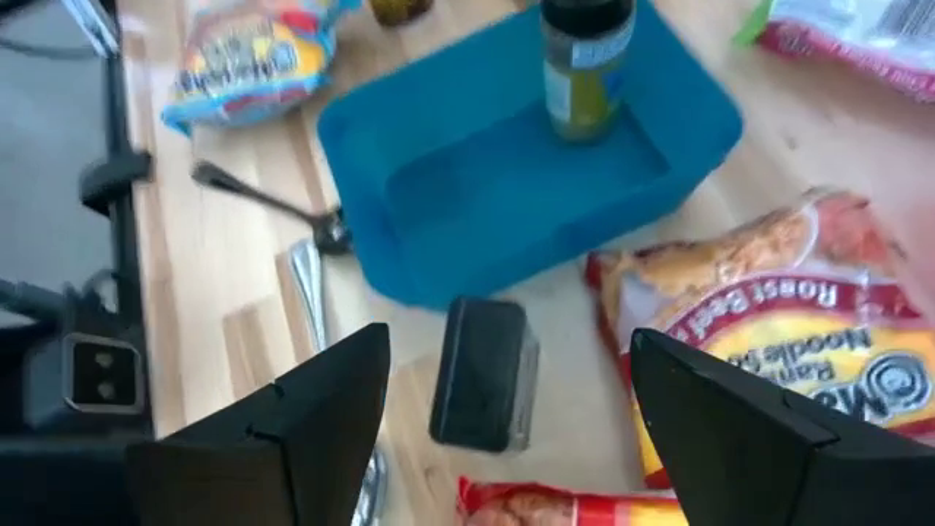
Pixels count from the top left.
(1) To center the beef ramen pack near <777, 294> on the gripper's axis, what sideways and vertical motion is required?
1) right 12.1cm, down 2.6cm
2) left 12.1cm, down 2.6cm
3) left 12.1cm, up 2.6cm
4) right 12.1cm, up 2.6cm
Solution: 1) right 12.1cm, down 2.6cm
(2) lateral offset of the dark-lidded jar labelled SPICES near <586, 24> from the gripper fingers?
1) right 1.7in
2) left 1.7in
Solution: 1) right 1.7in
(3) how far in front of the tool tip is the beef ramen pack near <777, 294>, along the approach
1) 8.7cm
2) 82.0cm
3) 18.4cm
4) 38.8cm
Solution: 1) 8.7cm
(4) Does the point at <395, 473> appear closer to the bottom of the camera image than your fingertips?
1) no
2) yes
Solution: 2) yes
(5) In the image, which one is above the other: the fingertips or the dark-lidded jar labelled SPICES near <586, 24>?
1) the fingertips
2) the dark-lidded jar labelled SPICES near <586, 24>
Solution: 2) the dark-lidded jar labelled SPICES near <586, 24>
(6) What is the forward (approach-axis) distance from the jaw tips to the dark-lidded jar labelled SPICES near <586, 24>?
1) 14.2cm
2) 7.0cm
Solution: 1) 14.2cm
